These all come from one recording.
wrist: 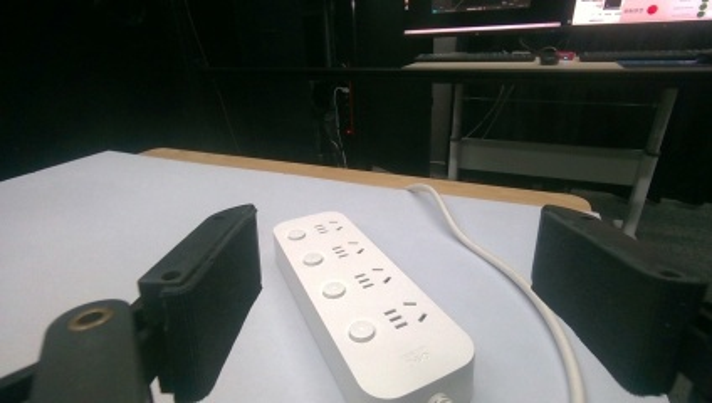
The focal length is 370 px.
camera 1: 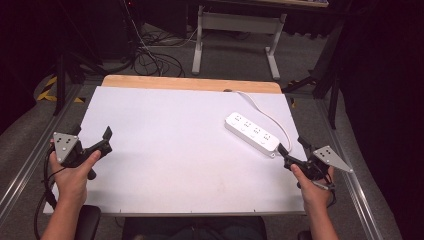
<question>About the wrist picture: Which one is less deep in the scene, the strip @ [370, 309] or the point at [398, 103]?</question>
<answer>The strip @ [370, 309].</answer>
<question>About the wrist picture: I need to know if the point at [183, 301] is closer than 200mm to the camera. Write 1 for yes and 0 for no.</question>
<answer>1</answer>
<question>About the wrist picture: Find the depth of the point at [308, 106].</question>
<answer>1768mm.</answer>
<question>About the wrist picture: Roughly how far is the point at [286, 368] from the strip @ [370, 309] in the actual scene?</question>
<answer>63mm.</answer>
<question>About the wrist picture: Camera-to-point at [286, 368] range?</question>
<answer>224mm.</answer>
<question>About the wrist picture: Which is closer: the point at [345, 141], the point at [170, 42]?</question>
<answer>The point at [170, 42].</answer>
